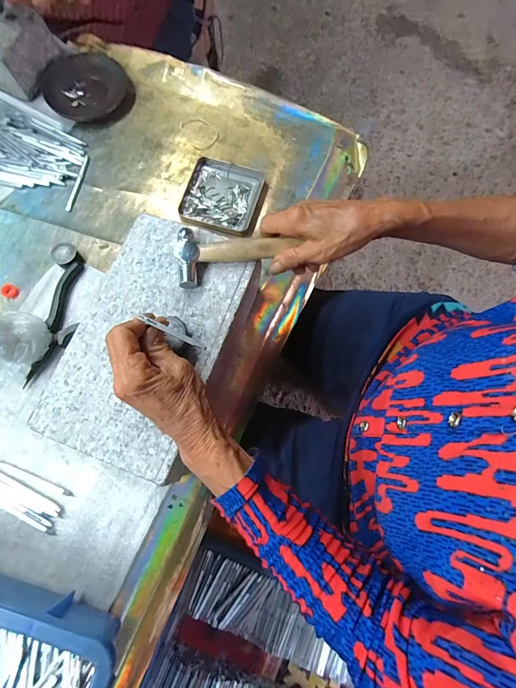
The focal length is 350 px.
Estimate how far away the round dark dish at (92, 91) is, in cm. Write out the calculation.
Endpoints: (38, 87), (134, 87)
Real size ≈ 14.3 cm
Size in the image = 134 − 38 = 96 px
Depth = focal length × real size / size in the image = 350 × 14.3 / 96 = 52.1 cm
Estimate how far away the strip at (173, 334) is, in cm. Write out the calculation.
Endpoints: (136, 316), (201, 347)
Real size ≈ 5.7 cm
Size in the image = √((201 − 136)² + (347 − 316)²) = 72 px
Depth = focal length × real size / size in the image = 350 × 5.7 / 72 = 27.7 cm
